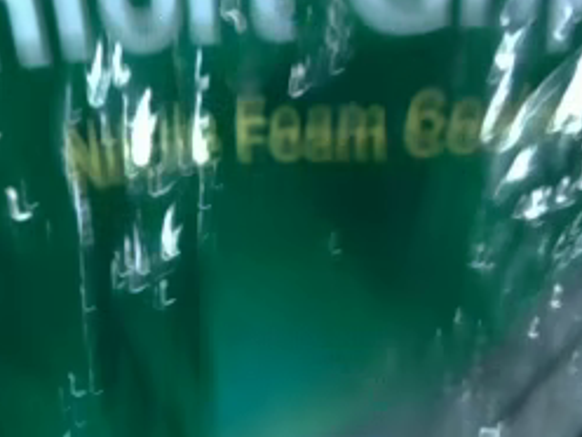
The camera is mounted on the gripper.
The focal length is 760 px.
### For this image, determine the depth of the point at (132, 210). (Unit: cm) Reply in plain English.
The distance between the camera and the point at (132, 210) comes out to 8.0 cm.

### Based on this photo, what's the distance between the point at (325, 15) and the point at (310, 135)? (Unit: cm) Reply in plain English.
Straight-line distance, the point at (325, 15) to the point at (310, 135): 1.2 cm.

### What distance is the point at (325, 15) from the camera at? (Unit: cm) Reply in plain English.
The distance between the camera and the point at (325, 15) comes out to 7.9 cm.

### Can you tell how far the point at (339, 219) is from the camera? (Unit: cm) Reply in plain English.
From where the picture was taken, the point at (339, 219) is about 8.5 cm away.

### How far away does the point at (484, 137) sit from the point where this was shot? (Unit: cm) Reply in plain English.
The camera depth at the point at (484, 137) is 8.5 cm.

